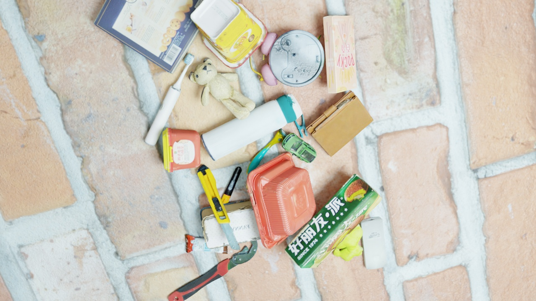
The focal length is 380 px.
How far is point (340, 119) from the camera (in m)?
0.852
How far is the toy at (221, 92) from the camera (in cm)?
81.8
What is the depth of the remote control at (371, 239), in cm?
96.6
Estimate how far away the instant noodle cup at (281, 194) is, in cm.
84.9
